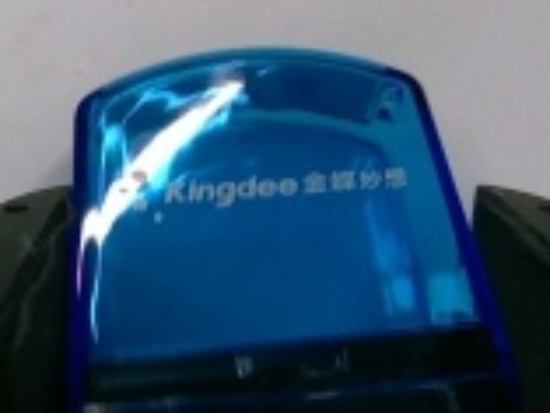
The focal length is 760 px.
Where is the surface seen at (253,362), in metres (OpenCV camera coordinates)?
(-0.002, 0.017, 0.081)

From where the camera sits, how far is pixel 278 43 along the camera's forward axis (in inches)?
5.17

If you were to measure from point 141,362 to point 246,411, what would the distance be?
0.041ft

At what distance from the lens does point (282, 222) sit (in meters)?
0.089

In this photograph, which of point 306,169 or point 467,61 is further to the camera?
point 467,61

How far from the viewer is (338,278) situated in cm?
8.6

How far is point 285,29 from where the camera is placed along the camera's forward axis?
133 mm

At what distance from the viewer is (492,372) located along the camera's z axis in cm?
8.3

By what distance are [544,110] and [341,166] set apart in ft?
0.173

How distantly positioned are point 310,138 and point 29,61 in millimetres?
56

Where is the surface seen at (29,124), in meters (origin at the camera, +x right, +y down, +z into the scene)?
(-0.039, -0.013, 0.120)

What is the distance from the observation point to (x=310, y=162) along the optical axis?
0.307 feet

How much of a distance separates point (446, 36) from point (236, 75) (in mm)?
53

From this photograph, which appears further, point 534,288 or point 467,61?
point 467,61

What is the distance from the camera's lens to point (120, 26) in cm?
13.0

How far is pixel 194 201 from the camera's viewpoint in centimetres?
9.0

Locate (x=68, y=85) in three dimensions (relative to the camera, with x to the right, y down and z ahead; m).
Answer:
(-0.034, -0.020, 0.124)

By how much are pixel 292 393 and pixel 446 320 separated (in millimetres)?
19

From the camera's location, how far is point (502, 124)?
0.128 metres

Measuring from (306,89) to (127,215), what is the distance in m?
0.028
